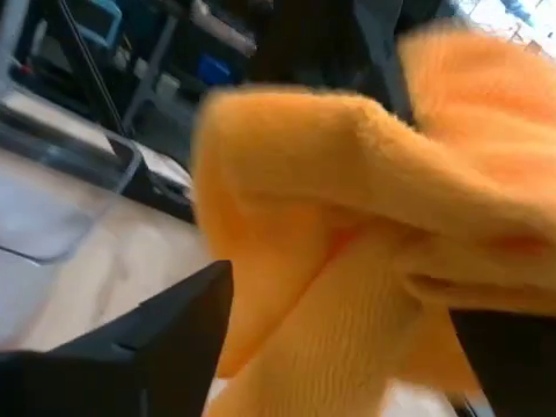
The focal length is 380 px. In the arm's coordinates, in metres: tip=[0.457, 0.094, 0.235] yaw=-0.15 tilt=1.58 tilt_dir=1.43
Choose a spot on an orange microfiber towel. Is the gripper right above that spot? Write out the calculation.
Orange microfiber towel: at (454, 247)
Going straight down, the gripper lands at: (339, 275)
Error right in the picture ≈ 0.007 m
Error up in the picture ≈ -0.027 m (measured in the arm's xy plane; from this camera angle, the point appears above the landing spot)
Picture right, in the arm's axes = (cos(yaw), sin(yaw)) = (cos(-0.15), sin(-0.15)) = (0.989, -0.149)
Picture up, in the arm's axes = (-sin(yaw), cos(yaw)) = (0.149, 0.989)
Move = error right * picture right + error up * picture up = 0.007 * (0.989, -0.149) + (-0.027) * (0.149, 0.989) = (0.003, -0.028) m
New position = tip + move = (0.457, 0.094) + (0.003, -0.028) = (0.460, 0.066) m
Distance to move = sqrt(0.003^2 + (-0.028)^2) = 0.028 m
Lined up (within 0.02 m)? 0.028 >= 0.02, so no
